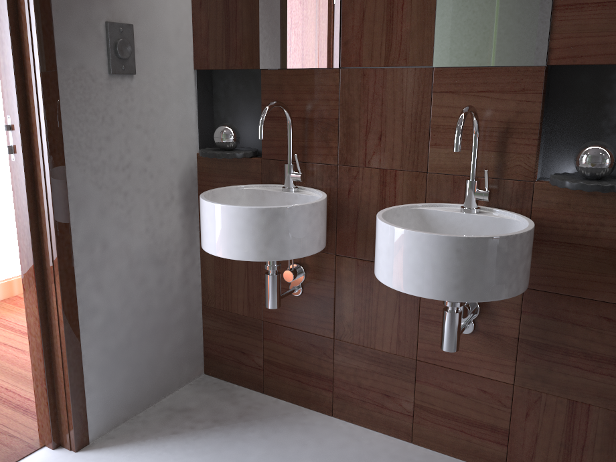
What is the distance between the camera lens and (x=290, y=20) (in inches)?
78.3

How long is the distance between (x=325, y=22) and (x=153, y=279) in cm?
111

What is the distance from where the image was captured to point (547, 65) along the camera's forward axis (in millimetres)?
1664

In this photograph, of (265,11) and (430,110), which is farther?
(265,11)

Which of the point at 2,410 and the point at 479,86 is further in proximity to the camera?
the point at 2,410

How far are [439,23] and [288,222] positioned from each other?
28.8 inches

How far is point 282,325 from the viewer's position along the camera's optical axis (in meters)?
2.28

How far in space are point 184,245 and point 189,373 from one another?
0.55 m

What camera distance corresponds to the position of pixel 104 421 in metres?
2.10

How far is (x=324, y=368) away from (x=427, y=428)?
42cm

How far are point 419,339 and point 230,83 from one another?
1.20 metres

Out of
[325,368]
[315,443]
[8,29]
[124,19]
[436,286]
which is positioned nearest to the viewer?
[436,286]

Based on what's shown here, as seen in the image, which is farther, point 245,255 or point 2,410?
point 2,410

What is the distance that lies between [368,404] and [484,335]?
53 cm

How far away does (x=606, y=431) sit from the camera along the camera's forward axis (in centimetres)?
174

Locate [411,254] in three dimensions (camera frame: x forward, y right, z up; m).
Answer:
(1.49, 0.26, -0.06)

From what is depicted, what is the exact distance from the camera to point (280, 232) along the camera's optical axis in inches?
69.7

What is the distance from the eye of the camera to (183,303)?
2382mm

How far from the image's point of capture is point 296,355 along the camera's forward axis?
2.27 m

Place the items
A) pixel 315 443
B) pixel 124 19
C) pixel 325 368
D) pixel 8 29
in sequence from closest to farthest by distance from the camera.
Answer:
1. pixel 8 29
2. pixel 124 19
3. pixel 315 443
4. pixel 325 368

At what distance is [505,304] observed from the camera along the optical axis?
1815mm

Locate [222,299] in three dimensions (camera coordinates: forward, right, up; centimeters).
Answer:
(241, -35, -28)

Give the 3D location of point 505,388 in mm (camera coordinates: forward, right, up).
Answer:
(1870, 615, -492)
